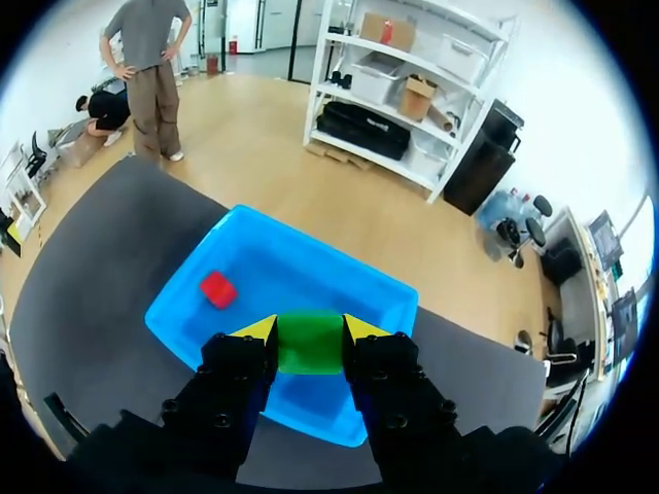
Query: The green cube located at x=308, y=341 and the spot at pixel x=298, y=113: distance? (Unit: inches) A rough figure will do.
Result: Approximately 91 in.
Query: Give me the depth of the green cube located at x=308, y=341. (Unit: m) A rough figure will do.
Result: Looks like 0.10 m.
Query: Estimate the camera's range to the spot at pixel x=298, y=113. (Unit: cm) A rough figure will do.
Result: Its depth is about 196 cm.
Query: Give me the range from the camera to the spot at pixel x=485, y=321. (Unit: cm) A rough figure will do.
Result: The camera is 103 cm from the spot at pixel x=485, y=321.
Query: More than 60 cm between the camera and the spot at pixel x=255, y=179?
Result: Yes
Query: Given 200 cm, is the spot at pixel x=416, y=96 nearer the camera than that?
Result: Yes
